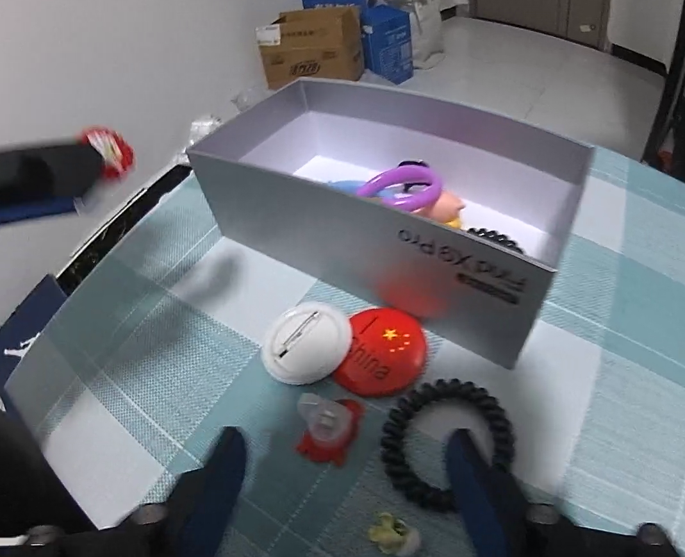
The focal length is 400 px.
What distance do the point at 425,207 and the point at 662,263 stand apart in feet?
0.491

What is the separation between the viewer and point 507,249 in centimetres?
11.5

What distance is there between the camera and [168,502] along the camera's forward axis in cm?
7.0

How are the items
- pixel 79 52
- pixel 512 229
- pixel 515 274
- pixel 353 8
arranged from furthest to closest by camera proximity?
1. pixel 353 8
2. pixel 79 52
3. pixel 512 229
4. pixel 515 274

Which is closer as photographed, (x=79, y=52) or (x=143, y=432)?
(x=143, y=432)

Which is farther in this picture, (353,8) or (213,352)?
(353,8)

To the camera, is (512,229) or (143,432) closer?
(143,432)

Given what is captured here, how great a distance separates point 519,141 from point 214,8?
42.40 inches

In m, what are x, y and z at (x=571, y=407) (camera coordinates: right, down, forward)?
(0.095, 0.050, 0.137)

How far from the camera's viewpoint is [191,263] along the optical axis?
0.728 ft

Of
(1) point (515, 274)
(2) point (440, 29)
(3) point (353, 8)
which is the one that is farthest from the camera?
(2) point (440, 29)

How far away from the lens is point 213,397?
163 mm

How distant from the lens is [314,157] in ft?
0.899

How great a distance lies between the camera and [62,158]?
9.0 cm

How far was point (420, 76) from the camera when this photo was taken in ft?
4.420

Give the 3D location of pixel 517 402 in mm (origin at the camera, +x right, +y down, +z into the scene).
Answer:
(71, 49, 143)

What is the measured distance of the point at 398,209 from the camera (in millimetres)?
132

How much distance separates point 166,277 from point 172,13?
0.962 m

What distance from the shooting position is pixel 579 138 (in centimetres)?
100.2

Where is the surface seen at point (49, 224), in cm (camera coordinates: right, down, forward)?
(-70.0, -15.6, 75.6)

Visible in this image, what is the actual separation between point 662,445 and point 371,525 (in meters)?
0.129

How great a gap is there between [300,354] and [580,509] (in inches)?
5.24

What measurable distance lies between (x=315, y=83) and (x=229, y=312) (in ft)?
0.493
